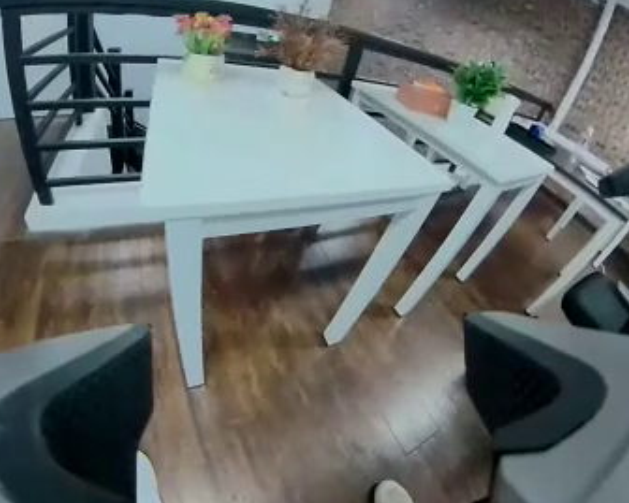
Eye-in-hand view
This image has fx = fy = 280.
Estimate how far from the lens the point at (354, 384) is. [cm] 106.2 cm.
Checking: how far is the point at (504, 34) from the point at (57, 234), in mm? 5725 mm.
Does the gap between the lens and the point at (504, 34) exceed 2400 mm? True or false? True.
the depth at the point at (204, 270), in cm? 123.4 cm.
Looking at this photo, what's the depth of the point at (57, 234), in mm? 1075 mm.
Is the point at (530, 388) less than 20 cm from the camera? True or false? True.
